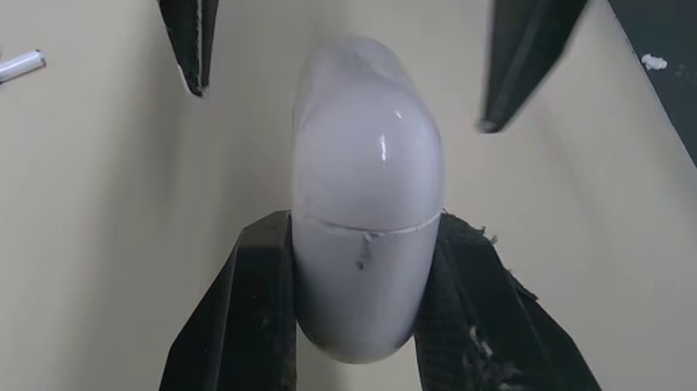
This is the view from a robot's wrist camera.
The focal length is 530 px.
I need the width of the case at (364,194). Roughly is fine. About 2 centimeters.
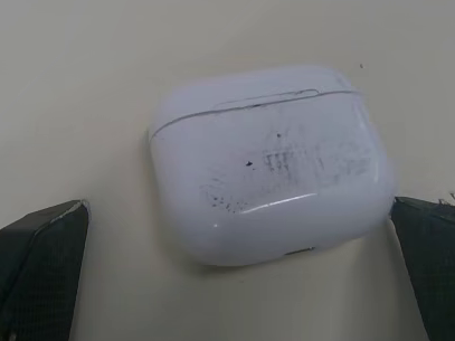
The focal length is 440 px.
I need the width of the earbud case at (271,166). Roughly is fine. About 5 centimeters.
